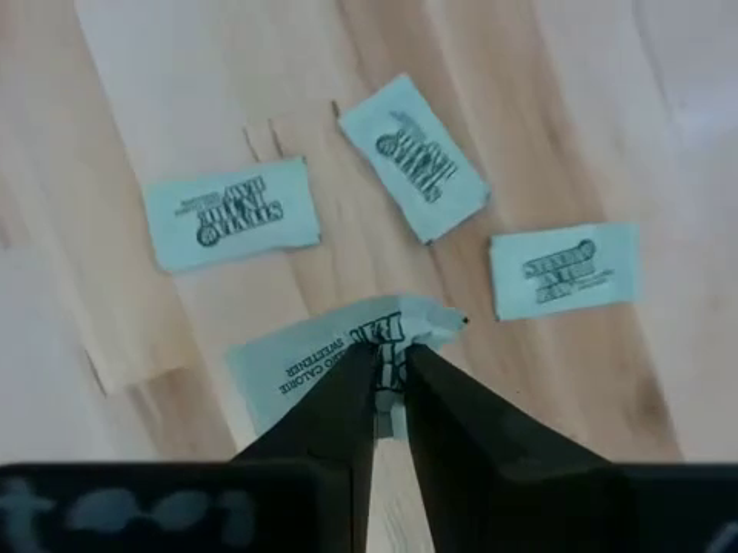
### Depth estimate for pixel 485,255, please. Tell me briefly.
Relative to the camera, pixel 485,255 sits at a depth of 20.6 centimetres.

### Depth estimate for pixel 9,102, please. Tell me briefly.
Relative to the camera, pixel 9,102 sits at a depth of 17.7 centimetres.

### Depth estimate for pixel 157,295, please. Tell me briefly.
Relative to the camera, pixel 157,295 sits at a depth of 18.5 centimetres.

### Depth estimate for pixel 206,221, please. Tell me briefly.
Relative to the camera, pixel 206,221 sits at a depth of 18.7 centimetres.

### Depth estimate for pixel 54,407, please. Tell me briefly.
Relative to the camera, pixel 54,407 sits at a depth of 17.8 centimetres.

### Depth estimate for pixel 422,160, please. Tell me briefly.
Relative to the camera, pixel 422,160 sits at a depth of 20.0 centimetres.

